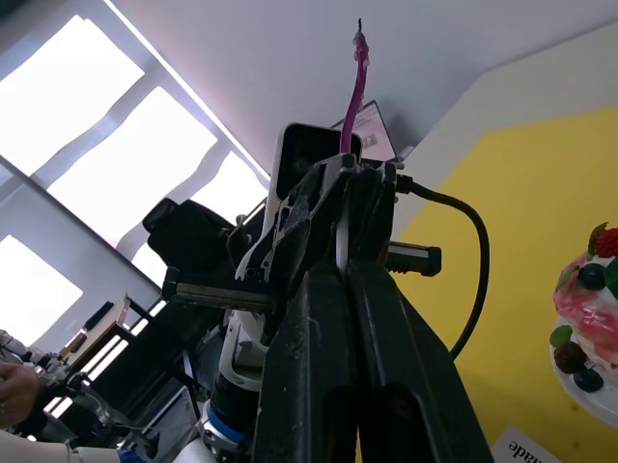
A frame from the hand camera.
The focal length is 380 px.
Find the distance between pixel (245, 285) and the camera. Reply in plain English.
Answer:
It's about 14 centimetres away.
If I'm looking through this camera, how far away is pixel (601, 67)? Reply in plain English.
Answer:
That's 54 centimetres.
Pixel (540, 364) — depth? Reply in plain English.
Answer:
It's roughly 27 centimetres from the lens.
